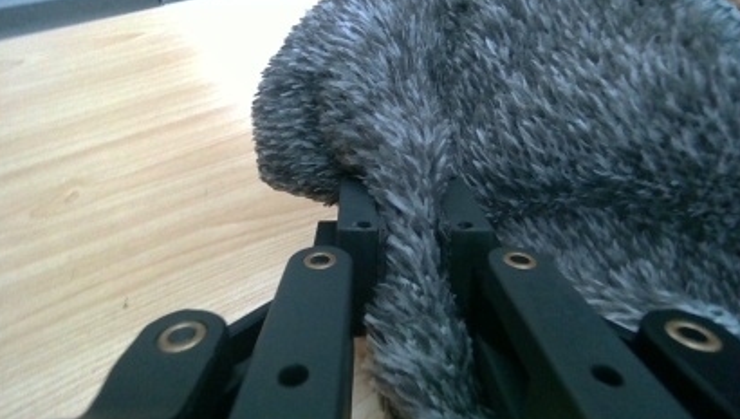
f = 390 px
Question: How much more distant from the viewpoint is the spot at pixel [183, 83] than the spot at pixel [331, 316]?
Options: 0.151 meters | 0.250 meters
Answer: 0.250 meters

Question: Please tell me the depth of the spot at pixel [217, 55] as seen from the camera.
Options: 1.065 meters | 0.335 meters | 0.597 meters
Answer: 0.335 meters

Question: How far away does the spot at pixel [239, 298] sit from the point where this was shot?
Options: 0.146 meters | 0.216 meters | 0.318 meters
Answer: 0.216 meters

Question: Tell me the depth offset from the spot at pixel [286, 185] to the spot at pixel [71, 192].
Options: 0.125 meters | 0.062 meters | 0.031 meters | 0.015 meters
Answer: 0.125 meters

Question: I need the actual distance from the spot at pixel [239, 298] to the spot at pixel [71, 192], not the on-screen one.
Options: 0.139 meters | 0.086 meters
Answer: 0.139 meters

